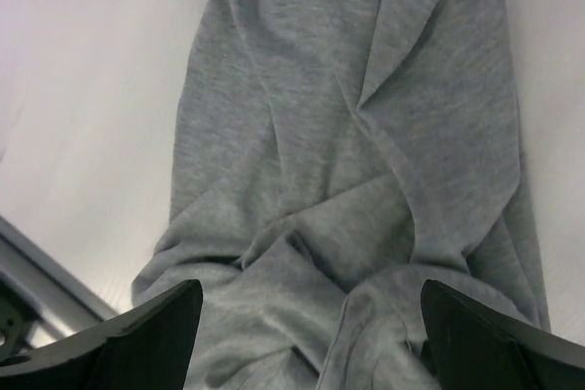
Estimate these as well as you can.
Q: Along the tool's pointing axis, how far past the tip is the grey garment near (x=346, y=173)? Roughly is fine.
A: approximately 3 in
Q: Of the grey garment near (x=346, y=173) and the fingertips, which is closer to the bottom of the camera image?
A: the fingertips
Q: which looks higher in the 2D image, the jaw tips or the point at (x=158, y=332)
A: the jaw tips
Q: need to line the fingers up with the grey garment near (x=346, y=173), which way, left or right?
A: right
